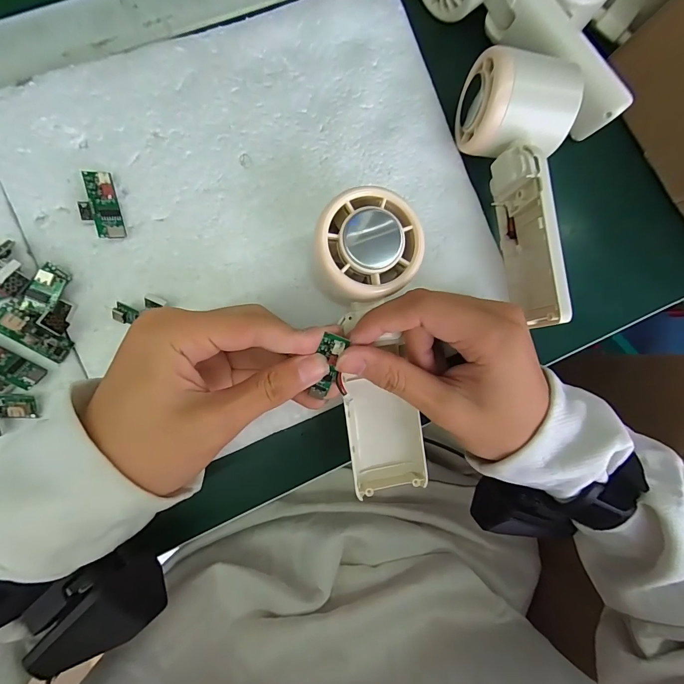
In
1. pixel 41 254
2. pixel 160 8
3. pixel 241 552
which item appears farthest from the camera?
pixel 241 552

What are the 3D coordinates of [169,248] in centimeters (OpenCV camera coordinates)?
(-10.5, -5.7, 22.4)

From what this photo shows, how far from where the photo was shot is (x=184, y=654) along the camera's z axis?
0.709 ft

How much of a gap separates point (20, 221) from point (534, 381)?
0.300 meters

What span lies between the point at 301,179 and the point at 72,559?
22.9 centimetres

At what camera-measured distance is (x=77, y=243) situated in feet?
0.715

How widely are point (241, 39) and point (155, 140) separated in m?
0.086

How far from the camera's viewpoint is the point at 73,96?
219 mm

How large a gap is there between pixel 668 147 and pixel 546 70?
0.360 feet

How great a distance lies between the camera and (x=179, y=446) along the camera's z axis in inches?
6.20

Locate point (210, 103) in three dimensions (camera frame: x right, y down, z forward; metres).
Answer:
(-0.081, -0.148, 0.229)

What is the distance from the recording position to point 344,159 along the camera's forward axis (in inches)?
9.42

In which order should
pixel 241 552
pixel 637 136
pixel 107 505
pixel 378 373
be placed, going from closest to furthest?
1. pixel 107 505
2. pixel 378 373
3. pixel 637 136
4. pixel 241 552

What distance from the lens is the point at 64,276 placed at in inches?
8.35

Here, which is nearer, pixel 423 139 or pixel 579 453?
pixel 579 453

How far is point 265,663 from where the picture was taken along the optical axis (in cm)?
23.9

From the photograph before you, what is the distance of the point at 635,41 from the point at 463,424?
0.267 meters

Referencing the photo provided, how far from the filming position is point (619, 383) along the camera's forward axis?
35.6cm

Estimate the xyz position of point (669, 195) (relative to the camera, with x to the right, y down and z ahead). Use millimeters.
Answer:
(239, -107, 271)

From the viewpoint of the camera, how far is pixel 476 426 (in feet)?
0.628

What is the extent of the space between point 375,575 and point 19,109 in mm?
400

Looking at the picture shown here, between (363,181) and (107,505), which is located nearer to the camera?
(107,505)

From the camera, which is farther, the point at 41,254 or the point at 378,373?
the point at 41,254
